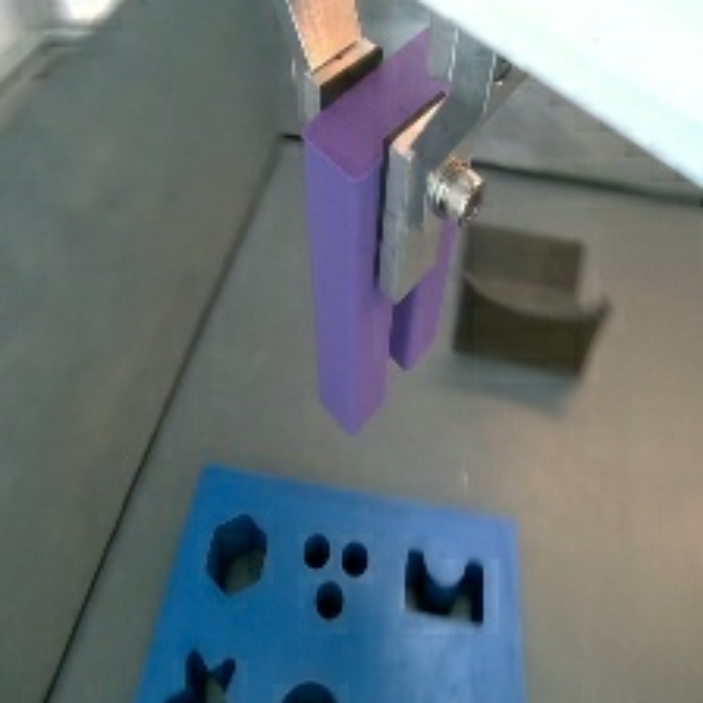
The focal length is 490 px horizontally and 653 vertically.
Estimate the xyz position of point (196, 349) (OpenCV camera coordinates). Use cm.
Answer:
(-15.5, -0.1, 48.5)

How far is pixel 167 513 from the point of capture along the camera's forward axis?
0.405 metres

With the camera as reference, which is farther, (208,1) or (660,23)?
(208,1)

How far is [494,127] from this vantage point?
59.9 cm

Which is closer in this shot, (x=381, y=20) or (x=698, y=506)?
(x=698, y=506)

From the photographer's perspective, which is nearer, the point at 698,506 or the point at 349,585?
the point at 349,585

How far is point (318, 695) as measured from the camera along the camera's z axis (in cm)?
31.5

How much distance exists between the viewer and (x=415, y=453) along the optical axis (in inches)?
16.82

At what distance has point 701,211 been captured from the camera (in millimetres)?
565

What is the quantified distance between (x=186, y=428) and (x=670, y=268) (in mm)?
508

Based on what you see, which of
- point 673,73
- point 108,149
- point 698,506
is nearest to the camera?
point 673,73

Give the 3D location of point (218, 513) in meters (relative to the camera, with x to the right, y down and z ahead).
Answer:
(-0.095, 0.087, 0.350)

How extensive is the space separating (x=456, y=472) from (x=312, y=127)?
0.330m

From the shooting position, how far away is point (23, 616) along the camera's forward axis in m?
0.336

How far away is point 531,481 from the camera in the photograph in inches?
16.22

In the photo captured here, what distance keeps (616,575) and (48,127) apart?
54.0 cm

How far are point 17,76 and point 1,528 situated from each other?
689 mm

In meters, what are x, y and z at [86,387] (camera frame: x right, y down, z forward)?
(-0.218, 0.022, 0.398)

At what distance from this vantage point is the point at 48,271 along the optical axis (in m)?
0.393

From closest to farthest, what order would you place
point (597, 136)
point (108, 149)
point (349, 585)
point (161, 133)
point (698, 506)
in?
1. point (349, 585)
2. point (698, 506)
3. point (108, 149)
4. point (161, 133)
5. point (597, 136)

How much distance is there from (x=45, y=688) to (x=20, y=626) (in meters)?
0.038

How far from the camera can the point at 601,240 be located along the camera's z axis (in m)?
0.548

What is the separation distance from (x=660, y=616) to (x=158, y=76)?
1.904 feet
